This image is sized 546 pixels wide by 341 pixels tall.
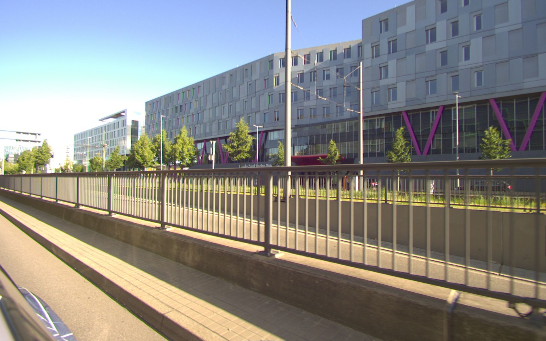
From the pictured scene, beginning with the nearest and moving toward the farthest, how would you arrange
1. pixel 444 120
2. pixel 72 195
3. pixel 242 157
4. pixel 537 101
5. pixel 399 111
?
pixel 72 195 < pixel 537 101 < pixel 444 120 < pixel 399 111 < pixel 242 157

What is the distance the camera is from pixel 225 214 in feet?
48.4

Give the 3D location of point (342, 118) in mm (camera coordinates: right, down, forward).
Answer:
(14469, -9802, 55951)

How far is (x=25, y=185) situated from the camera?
13796 mm

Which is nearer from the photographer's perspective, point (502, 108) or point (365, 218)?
point (365, 218)

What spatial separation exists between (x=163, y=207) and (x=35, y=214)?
7.89 metres

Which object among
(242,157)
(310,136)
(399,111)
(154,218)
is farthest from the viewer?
(310,136)

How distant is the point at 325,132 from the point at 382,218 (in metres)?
44.9

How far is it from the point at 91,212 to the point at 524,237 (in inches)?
446

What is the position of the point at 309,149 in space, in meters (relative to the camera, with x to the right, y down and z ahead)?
(8.93, -4.22, 62.70)

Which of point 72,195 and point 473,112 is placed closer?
point 72,195

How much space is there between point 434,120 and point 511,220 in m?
38.4

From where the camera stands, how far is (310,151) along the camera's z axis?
62250 mm

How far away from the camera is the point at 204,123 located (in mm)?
78171

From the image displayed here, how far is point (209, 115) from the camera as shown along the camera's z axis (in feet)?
251

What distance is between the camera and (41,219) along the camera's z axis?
28.8ft

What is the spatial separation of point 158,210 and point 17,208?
239 inches

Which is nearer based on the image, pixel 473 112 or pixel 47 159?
pixel 473 112

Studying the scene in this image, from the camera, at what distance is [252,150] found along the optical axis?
180 ft

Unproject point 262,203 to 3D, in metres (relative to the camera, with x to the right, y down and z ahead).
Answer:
(-0.29, 1.60, 13.89)

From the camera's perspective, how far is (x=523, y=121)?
116 ft

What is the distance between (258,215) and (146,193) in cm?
920

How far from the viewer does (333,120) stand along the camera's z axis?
185ft
